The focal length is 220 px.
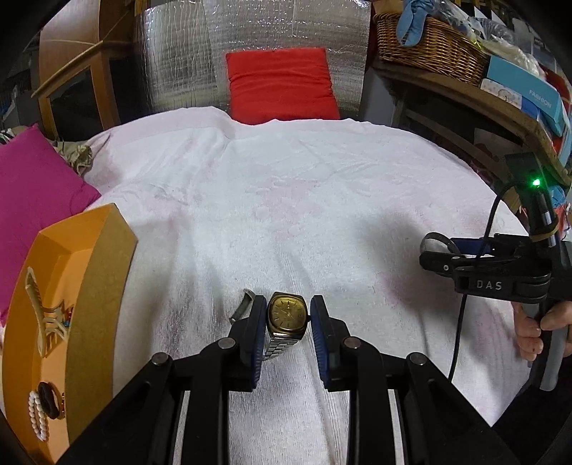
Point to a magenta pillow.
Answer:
(32, 200)

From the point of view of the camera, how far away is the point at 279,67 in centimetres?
62.8

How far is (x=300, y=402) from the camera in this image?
13.2cm

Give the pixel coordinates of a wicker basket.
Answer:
(429, 43)

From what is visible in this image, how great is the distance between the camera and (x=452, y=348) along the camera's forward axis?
14.4cm

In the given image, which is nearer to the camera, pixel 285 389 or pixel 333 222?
pixel 285 389

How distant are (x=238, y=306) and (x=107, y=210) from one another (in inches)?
7.19

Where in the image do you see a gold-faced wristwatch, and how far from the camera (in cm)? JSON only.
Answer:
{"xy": [288, 313], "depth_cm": 10.9}

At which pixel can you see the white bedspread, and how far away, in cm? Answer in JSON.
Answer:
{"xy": [304, 200], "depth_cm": 27.8}

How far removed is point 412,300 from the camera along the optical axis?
0.182m

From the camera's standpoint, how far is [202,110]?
0.504 m

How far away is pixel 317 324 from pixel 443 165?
54.3 cm

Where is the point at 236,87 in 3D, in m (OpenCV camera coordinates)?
(-0.180, -0.575, 0.635)

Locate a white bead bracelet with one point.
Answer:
(36,417)

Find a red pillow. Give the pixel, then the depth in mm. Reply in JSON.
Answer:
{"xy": [281, 86], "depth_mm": 630}

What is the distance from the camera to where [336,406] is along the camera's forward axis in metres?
0.128

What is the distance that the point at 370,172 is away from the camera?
337 millimetres

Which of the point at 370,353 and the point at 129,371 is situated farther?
the point at 129,371

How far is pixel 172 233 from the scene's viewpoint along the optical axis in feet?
0.808

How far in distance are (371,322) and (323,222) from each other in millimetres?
128

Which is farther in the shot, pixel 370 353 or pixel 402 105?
pixel 402 105

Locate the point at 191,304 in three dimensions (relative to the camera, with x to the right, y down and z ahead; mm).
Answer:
(-88, 55, 186)

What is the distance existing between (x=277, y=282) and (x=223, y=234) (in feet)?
0.296
